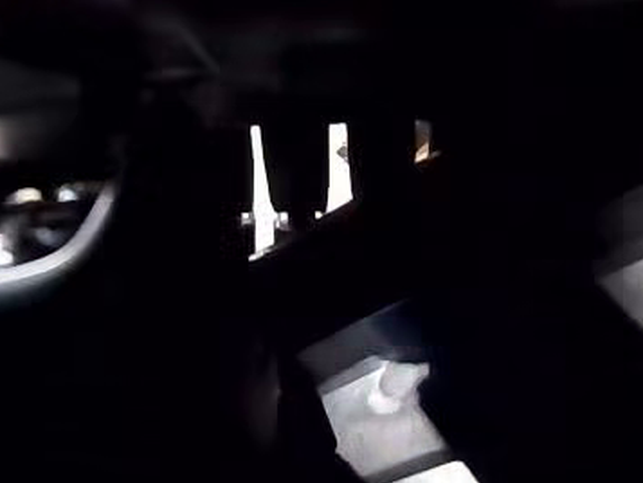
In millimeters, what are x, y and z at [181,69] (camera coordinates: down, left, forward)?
(-18, 15, 56)

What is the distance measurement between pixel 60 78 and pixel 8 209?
15 mm

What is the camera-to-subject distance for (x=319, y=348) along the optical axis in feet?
0.34

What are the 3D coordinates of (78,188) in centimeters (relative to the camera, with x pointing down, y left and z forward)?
(-0.6, 2.6, 5.8)

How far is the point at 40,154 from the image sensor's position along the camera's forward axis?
59 mm

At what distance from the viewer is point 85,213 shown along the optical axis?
5.7 cm

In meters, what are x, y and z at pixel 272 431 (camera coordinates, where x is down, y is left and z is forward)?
(0.030, 0.008, 0.087)

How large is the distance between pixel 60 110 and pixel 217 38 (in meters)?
0.02

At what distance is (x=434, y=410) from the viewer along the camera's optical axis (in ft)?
0.43

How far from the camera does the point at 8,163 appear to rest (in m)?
0.06

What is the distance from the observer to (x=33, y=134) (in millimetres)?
59

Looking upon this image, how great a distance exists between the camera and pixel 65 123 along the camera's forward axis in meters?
0.06

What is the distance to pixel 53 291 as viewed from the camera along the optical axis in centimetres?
5.5

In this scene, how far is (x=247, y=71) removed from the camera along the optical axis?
0.184 ft
